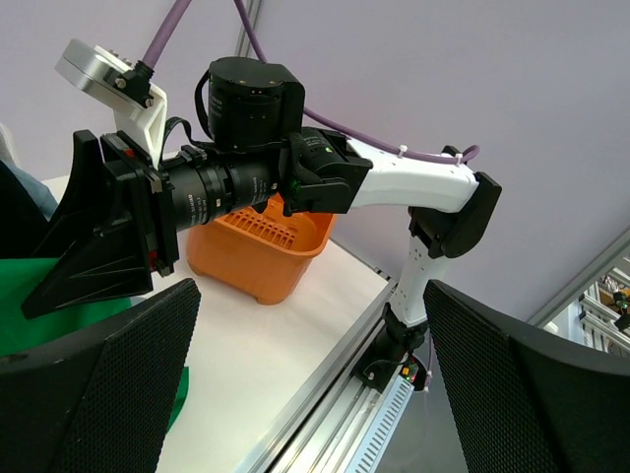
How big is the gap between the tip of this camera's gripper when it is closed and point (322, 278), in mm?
771

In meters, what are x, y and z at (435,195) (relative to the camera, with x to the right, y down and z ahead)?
(0.138, -0.052, 0.445)

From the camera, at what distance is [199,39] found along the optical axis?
3.077ft

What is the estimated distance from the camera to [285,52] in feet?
3.305

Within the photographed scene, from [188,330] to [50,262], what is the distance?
0.599 ft

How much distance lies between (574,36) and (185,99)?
881 millimetres

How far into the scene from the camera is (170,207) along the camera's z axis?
0.865ft

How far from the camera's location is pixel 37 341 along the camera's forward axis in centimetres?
28.3

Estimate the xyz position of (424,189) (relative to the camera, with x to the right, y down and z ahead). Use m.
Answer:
(0.121, -0.056, 0.427)

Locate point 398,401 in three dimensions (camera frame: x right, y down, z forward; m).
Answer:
(0.155, 0.305, 0.722)

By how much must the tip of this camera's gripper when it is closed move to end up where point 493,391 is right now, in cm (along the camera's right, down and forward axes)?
(4.5, 1.8, -5.6)

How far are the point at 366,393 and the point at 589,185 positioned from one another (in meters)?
0.605

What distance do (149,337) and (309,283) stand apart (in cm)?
78.8

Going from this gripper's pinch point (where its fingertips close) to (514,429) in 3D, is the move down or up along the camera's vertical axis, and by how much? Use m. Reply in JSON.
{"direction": "down", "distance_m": 0.022}

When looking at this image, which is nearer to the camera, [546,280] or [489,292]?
[546,280]

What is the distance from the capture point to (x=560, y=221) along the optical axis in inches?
32.12

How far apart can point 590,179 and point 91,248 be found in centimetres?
87.2

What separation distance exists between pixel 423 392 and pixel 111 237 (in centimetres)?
68.9

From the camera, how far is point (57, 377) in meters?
0.067

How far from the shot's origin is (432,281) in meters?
0.142

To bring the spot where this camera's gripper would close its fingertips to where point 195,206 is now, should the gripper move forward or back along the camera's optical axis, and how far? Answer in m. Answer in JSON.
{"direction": "forward", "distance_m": 0.138}

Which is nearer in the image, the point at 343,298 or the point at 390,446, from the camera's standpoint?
the point at 390,446

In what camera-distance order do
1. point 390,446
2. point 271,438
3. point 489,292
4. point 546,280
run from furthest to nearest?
point 489,292, point 546,280, point 390,446, point 271,438

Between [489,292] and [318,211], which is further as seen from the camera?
[489,292]

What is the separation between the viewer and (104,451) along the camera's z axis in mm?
83

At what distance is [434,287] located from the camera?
0.140 metres

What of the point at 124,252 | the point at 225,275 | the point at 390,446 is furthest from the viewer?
the point at 225,275
